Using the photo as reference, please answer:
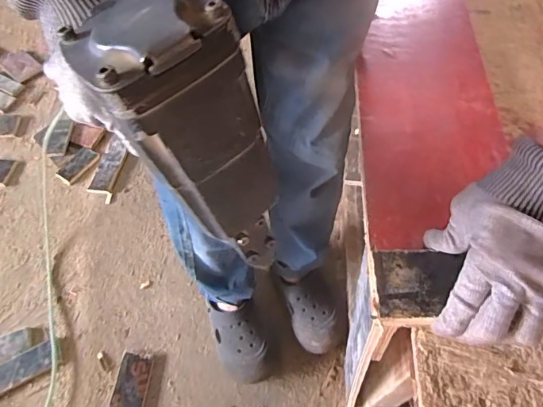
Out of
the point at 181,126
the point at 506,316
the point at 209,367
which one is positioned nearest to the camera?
the point at 181,126

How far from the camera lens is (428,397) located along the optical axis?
1.214 ft

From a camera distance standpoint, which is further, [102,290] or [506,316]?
[102,290]

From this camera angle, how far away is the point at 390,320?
37.9 centimetres

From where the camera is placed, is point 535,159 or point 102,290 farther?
point 102,290

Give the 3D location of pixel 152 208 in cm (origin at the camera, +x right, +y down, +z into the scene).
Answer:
(-32.6, 1.2, 125.0)

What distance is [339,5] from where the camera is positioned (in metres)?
0.465

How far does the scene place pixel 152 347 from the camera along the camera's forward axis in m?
1.041

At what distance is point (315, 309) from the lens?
3.260ft

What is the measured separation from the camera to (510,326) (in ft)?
1.082

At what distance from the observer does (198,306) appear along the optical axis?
1.084 m

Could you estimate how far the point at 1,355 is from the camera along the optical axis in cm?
105.7

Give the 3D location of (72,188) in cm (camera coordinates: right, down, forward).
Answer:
(-56.7, -4.5, 130.4)

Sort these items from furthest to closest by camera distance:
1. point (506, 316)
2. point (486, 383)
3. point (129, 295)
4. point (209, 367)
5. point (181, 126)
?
1. point (129, 295)
2. point (209, 367)
3. point (486, 383)
4. point (506, 316)
5. point (181, 126)

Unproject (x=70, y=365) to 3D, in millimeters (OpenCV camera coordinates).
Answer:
(-446, 359, 1032)

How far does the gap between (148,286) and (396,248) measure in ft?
2.758

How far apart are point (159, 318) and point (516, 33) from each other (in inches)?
36.04

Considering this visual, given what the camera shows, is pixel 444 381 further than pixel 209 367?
No

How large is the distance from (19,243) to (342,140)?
0.967 meters

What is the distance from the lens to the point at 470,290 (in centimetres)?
34.1

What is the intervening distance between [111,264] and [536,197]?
1.040 m

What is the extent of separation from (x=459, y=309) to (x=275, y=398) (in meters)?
0.716

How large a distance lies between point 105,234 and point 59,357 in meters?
0.318
